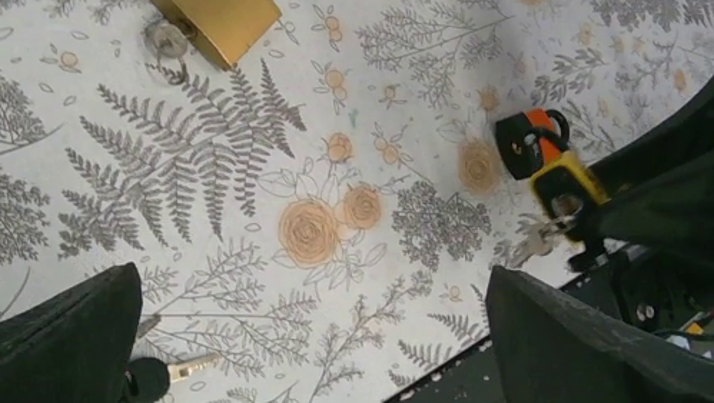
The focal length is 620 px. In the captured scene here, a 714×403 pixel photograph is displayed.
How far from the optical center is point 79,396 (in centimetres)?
11.0

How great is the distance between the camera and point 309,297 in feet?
1.174

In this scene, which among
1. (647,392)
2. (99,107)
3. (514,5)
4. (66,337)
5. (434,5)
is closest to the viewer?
(647,392)

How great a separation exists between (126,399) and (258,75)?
0.191 metres

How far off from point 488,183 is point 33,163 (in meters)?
0.297

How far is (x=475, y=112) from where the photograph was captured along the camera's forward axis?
451 millimetres

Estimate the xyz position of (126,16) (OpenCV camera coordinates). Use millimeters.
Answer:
(-123, -98, 320)

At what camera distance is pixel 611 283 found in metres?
0.506

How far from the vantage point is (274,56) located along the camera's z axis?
36.6cm

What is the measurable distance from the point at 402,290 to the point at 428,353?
0.147 ft

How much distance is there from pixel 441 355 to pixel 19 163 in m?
0.274

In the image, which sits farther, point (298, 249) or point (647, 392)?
point (298, 249)

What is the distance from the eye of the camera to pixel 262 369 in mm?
336

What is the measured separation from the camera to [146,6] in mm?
326

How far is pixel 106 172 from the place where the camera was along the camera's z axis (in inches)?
11.96

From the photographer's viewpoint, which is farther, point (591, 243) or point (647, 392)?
point (591, 243)

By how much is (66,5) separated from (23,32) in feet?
0.087

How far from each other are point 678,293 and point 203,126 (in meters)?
0.425

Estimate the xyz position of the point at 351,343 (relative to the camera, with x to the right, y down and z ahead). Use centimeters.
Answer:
(-0.4, 8.5, 36.9)

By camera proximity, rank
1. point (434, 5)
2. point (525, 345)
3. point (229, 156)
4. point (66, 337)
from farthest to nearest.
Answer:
point (434, 5) → point (229, 156) → point (525, 345) → point (66, 337)

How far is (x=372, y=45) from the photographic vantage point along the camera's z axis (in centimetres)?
40.8

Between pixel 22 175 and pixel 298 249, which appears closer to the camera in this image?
pixel 22 175

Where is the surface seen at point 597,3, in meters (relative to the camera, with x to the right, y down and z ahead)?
(0.210, -0.174, 0.551)
